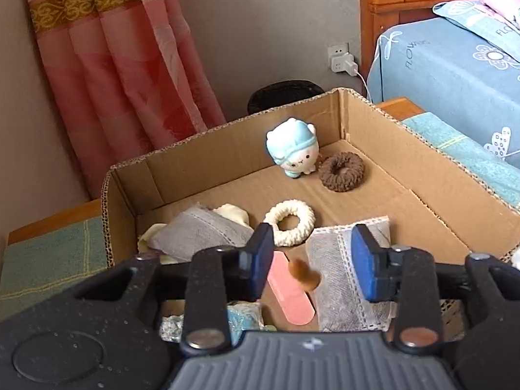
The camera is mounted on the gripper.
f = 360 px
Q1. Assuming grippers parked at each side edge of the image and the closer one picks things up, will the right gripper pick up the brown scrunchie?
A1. yes

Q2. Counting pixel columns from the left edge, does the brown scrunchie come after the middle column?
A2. yes

